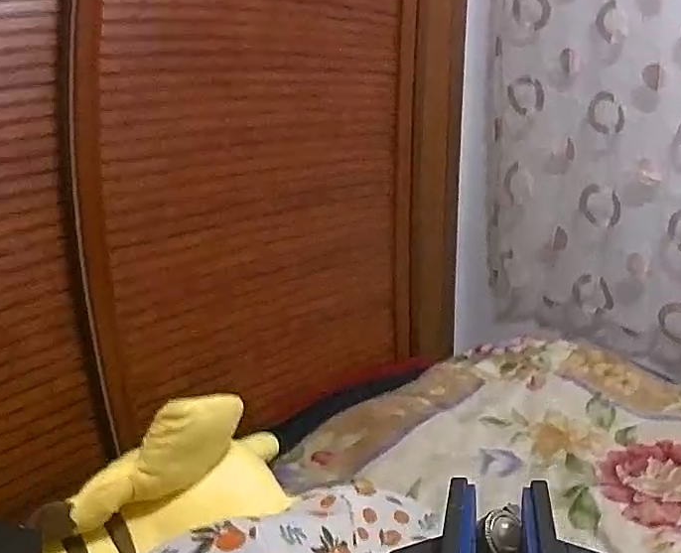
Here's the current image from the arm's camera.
So how far is the surface at (444, 472) from the surface at (581, 61)? Measure in centimeters. 156.0 centimetres
Depth of the surface at (268, 462) from the viewer? Measure in centimeters. 99.3 centimetres
If you stretched a string from the surface at (503, 460) straight to the surface at (40, 182), how long would it be? Measure in centimeters. 89.4 centimetres
What's the camera's distance to the surface at (15, 373)? Measure in centimeters. 82.3 centimetres
What's the z-distance of the surface at (581, 61) from the camera? Measure in centimeters. 190.3 centimetres
